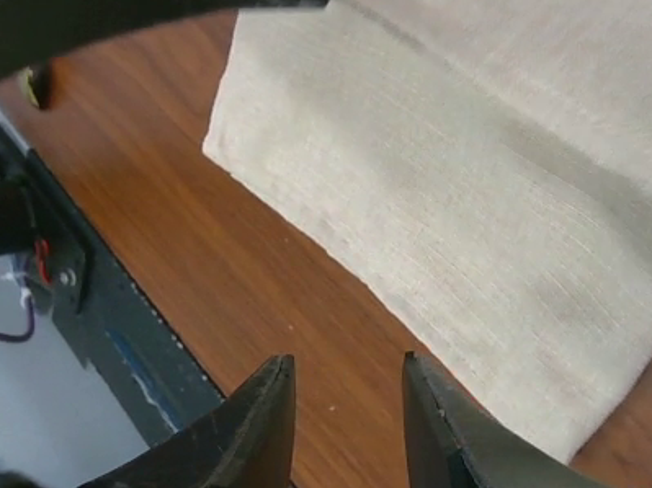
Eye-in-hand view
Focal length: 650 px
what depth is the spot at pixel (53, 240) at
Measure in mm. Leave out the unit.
534
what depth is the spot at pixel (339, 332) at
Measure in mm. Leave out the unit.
322
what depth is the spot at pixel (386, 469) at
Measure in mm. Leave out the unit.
314
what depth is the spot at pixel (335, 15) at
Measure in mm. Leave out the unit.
285
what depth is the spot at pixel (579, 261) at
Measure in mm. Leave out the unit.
224
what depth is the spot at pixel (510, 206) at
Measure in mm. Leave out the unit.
241
